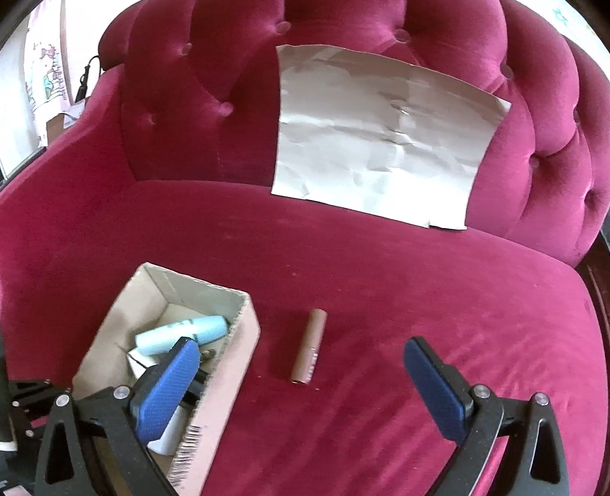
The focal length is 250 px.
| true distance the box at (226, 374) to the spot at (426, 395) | 13.7 centimeters |
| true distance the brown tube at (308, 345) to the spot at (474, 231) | 31.9 centimeters |
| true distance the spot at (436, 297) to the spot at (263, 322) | 19.4 centimeters |
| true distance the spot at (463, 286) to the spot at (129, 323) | 37.3 centimeters |
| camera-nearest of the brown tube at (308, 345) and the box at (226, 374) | the box |
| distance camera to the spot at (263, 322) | 23.7 centimeters |
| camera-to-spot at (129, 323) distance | 18.3 centimeters |
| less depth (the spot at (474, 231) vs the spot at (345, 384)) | the spot at (345, 384) |
